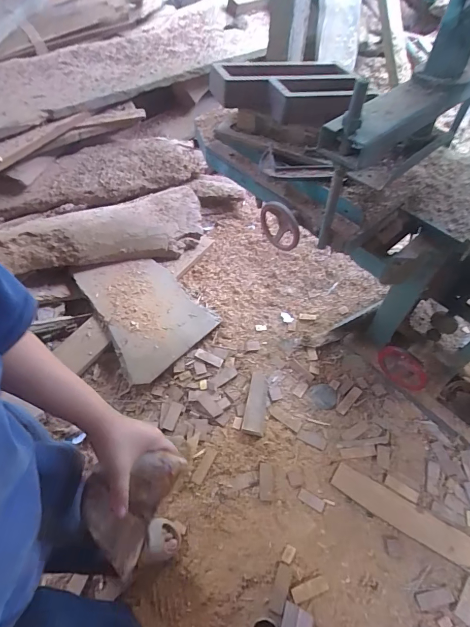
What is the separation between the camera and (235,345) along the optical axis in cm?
156.7

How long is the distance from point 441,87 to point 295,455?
115.7 cm

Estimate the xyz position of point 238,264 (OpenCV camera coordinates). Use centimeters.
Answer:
(1.7, -25.7, 188.8)

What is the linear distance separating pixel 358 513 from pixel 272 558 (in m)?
0.313

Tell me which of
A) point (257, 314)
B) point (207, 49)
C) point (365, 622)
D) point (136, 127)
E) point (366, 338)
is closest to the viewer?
point (365, 622)

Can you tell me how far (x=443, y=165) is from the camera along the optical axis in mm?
1074

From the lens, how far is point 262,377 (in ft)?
4.846

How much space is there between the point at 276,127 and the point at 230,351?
0.869m

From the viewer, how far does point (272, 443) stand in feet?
4.275

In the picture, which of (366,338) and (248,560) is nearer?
(248,560)

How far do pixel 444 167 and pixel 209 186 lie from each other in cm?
128.6

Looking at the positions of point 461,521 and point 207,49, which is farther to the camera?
point 207,49

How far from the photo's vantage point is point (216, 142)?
3.710 feet

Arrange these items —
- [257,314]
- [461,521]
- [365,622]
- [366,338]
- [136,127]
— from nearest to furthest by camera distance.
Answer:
1. [365,622]
2. [461,521]
3. [366,338]
4. [257,314]
5. [136,127]

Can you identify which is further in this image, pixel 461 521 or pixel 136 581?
pixel 461 521

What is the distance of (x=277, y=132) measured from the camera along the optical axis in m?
1.124

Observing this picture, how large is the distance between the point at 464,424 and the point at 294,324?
74.5 cm

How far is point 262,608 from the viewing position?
3.415ft

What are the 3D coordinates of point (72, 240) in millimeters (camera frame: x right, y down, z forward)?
(-726, -328, 1612)

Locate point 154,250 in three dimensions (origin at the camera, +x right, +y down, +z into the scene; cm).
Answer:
(-39.4, -30.5, 175.1)

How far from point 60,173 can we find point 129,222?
0.495 meters

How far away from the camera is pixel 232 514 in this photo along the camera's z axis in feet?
3.837

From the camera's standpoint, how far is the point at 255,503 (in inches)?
46.79
